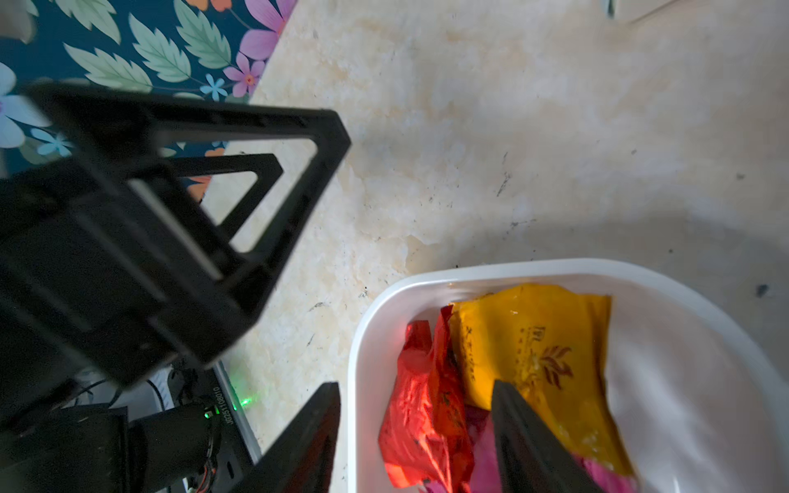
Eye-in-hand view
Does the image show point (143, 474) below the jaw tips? Yes
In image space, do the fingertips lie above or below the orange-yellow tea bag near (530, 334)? Below
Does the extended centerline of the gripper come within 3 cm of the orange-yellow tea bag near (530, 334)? No
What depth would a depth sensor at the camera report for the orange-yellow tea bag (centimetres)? 12.2
